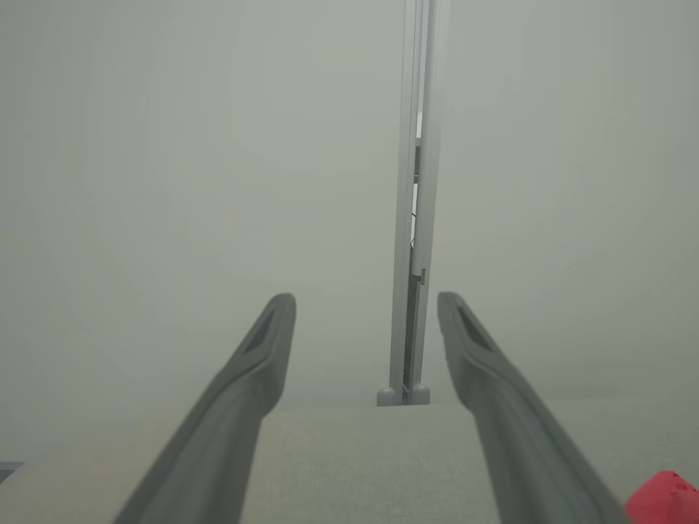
How far is the spot at pixel x=285, y=94 from me, looking through this camera? Round it. Reply in plain English.
Depth: 62 cm.
Tell me how far it is between the spot at pixel x=696, y=462 and the spot at pixel x=482, y=484. Round it. Reply in plain English.
Estimated: 24 cm.
From where the camera sits, does the spot at pixel x=588, y=151 lie nearer than the spot at pixel x=696, y=462? Yes or no?
no
How far off is the spot at pixel x=499, y=231 from whoever took this picture? Round it. Reply in plain English.
Approximately 69 cm.
